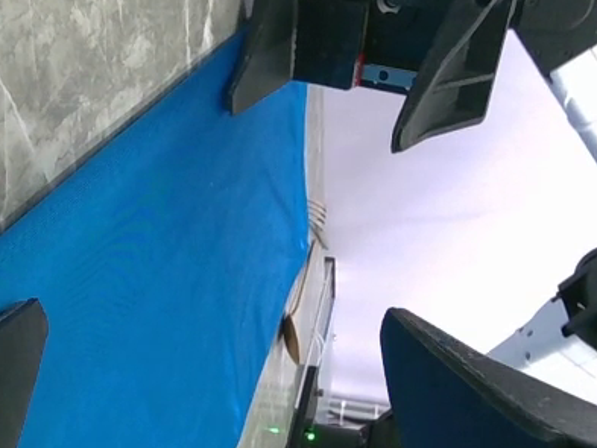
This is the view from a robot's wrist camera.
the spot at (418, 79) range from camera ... 0.282m
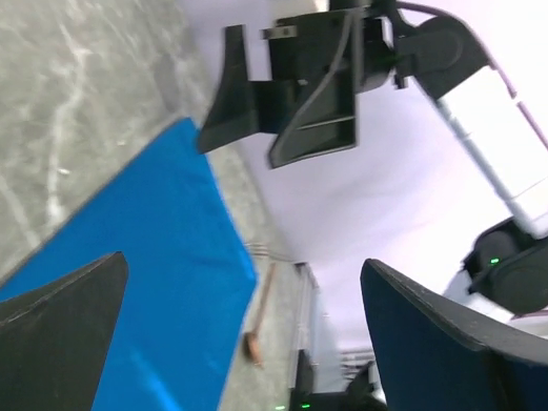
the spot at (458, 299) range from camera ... 0.479m
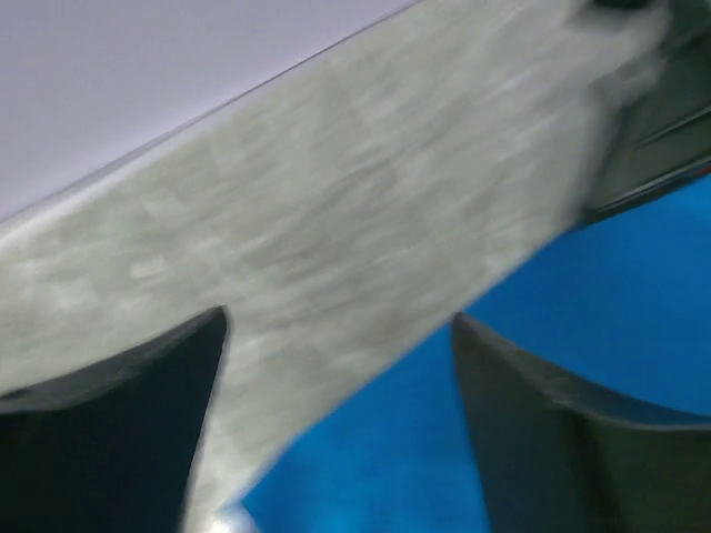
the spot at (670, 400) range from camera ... 0.332m
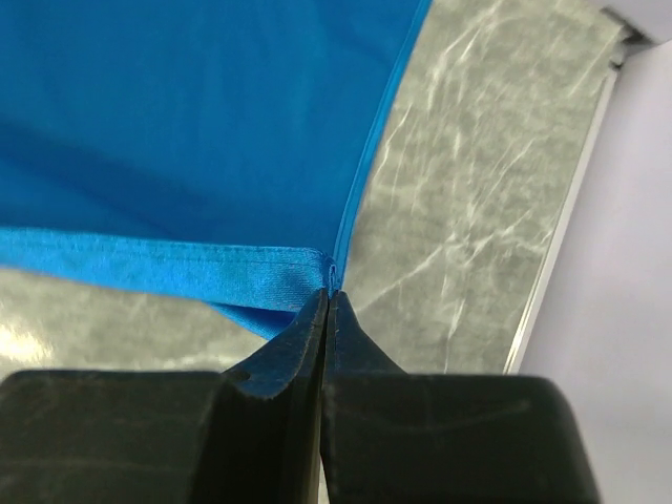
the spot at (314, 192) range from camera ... 0.273m
